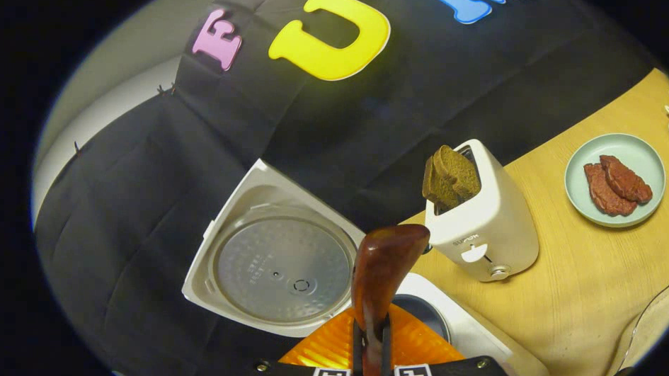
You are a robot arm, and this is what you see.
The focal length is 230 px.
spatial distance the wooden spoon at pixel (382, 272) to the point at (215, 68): 99 cm
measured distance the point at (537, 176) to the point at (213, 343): 126 cm
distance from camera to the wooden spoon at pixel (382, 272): 8 cm
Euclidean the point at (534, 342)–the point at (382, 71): 69 cm
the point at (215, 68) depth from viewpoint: 70 cm
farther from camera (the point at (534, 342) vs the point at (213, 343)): the point at (213, 343)
